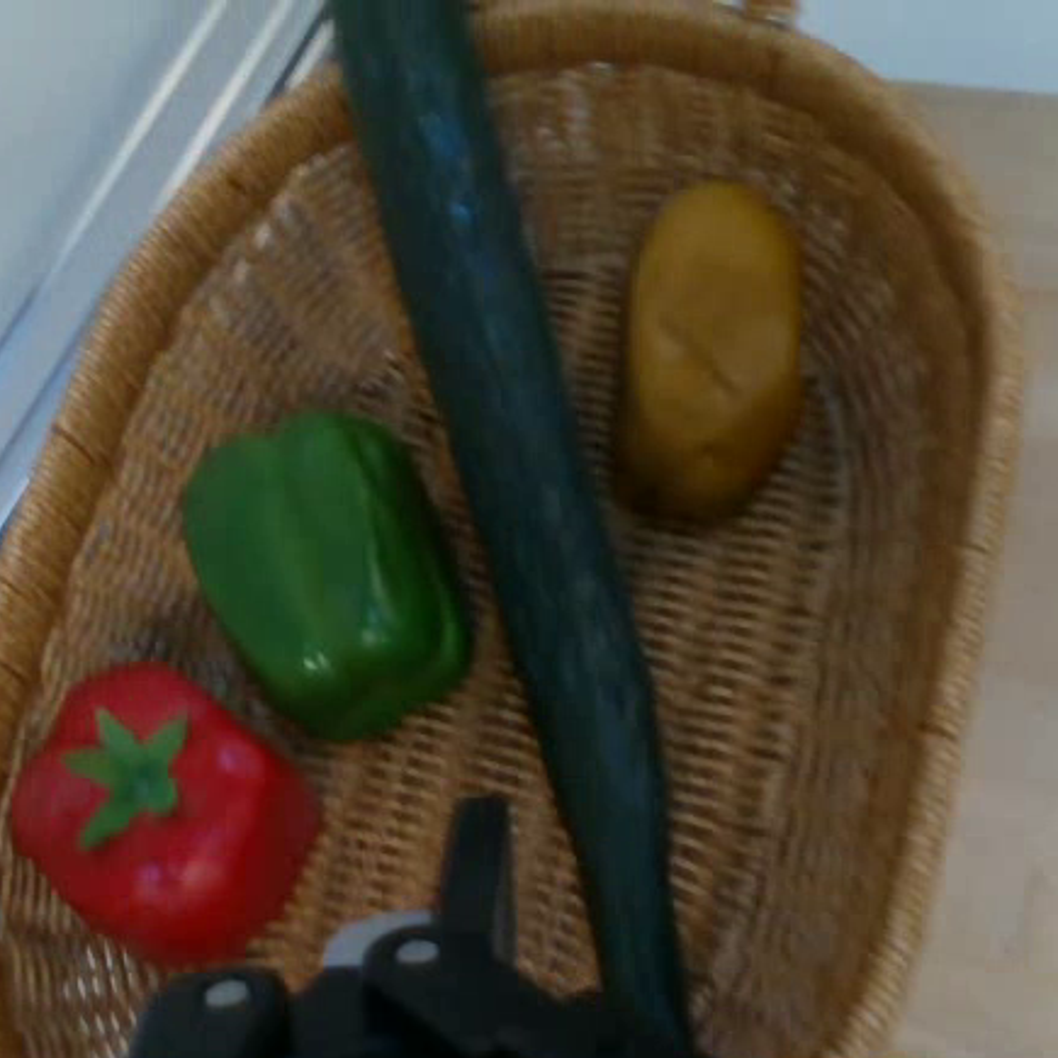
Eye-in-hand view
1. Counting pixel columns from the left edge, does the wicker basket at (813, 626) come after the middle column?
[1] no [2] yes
2
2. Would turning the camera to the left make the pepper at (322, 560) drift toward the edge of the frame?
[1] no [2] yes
1
